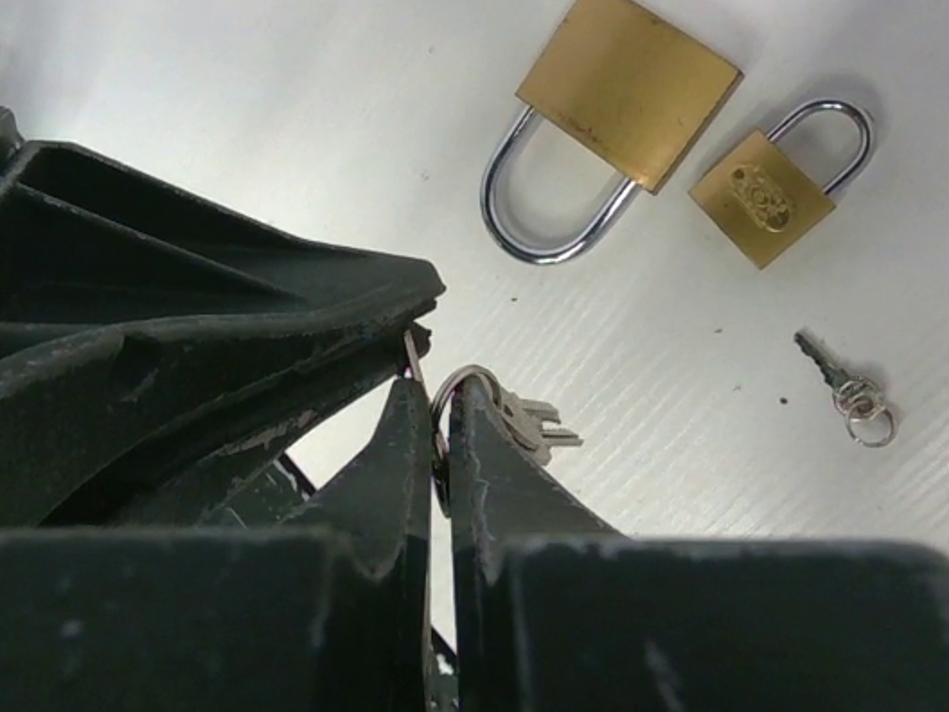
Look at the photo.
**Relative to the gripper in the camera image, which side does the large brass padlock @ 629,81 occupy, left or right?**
right

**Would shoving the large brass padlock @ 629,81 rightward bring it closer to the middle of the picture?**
no

